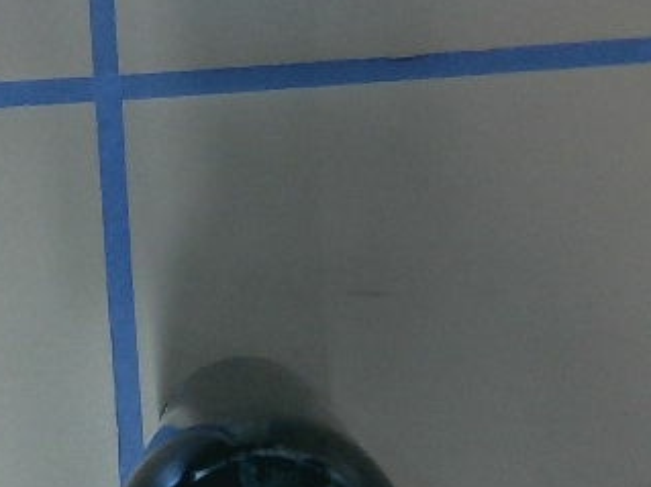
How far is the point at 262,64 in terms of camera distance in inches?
14.30

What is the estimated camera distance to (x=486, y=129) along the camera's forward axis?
1.225 feet

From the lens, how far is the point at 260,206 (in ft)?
1.19

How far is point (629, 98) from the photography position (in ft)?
1.25

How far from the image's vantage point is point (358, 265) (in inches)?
14.46

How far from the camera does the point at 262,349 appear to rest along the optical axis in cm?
36.3

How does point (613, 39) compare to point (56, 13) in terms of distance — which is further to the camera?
point (613, 39)

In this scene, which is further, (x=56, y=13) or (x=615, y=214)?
(x=615, y=214)

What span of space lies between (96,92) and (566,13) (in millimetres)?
183

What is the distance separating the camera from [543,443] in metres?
0.38

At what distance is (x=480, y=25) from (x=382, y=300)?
11.2 centimetres

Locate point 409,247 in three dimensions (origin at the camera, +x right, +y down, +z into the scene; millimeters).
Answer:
(32, 2, 370)

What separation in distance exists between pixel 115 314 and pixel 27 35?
0.370ft

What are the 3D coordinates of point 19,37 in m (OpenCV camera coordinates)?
(-0.117, -0.079, 0.352)

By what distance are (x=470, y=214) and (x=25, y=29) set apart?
0.608 ft

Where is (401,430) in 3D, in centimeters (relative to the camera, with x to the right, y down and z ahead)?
(2.9, 7.2, 36.9)

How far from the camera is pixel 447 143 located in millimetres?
371

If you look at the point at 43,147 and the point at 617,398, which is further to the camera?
the point at 617,398

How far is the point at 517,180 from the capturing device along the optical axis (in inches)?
14.75

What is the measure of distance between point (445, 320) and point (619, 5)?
13.9cm

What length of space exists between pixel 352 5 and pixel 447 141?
0.210 ft
